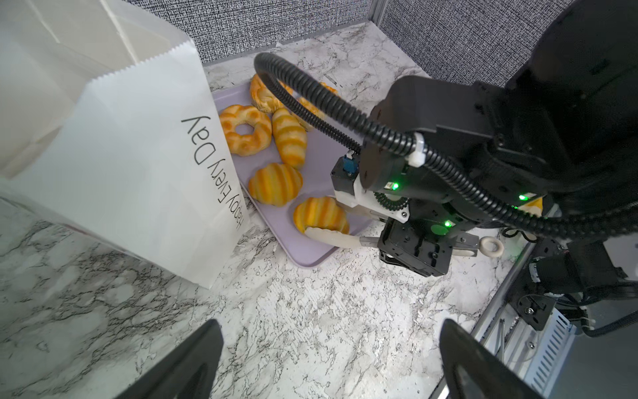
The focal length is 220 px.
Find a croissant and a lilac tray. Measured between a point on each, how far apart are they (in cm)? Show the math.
Croissant: pixel (275, 183), depth ≈ 35.4 cm
Lilac tray: pixel (306, 251), depth ≈ 36.4 cm
Gap across the image ≈ 11.4 cm
Depth gap = 36.4 - 35.4 = 1.0 cm
Total distance = √(gap across the image² + depth gap²) = √(11.4² + 1.0²) = 11.4 cm
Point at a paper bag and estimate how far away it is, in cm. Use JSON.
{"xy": [116, 161], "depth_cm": 11.6}
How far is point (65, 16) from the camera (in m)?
0.157
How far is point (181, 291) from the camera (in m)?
0.309
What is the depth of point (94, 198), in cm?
11.0
